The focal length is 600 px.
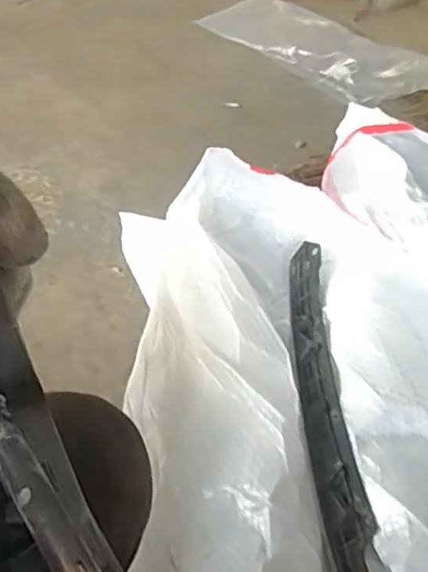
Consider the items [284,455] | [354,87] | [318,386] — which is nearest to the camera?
[284,455]

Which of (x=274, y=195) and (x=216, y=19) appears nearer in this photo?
(x=274, y=195)

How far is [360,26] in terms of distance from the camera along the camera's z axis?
61.01 inches

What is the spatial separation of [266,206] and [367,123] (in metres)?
0.201

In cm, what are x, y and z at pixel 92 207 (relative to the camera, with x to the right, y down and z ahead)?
(-22.4, -14.6, 106.7)

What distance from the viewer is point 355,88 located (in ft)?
4.347

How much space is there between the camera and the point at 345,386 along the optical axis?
827 millimetres

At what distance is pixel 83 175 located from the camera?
3.644 ft

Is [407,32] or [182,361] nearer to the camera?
[182,361]

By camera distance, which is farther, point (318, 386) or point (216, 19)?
point (216, 19)

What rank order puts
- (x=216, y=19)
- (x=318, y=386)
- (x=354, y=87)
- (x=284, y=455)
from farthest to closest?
(x=216, y=19) → (x=354, y=87) → (x=318, y=386) → (x=284, y=455)

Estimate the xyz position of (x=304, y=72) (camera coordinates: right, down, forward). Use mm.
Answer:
(205, -496, 1368)

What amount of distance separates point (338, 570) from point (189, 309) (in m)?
0.345

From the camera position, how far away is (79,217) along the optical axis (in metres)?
1.039

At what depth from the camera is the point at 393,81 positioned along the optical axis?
139.4 centimetres

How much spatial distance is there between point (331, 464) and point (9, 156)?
0.785 metres

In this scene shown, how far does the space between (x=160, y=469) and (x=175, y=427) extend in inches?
2.30

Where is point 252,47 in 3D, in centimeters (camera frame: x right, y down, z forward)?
(9.1, -58.6, 143.1)

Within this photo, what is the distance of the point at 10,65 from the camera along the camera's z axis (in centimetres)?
130.4

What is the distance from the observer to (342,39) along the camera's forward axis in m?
1.445

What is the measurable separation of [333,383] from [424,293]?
217 millimetres

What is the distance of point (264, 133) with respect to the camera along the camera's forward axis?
1.241 metres

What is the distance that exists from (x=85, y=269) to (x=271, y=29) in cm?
92.0
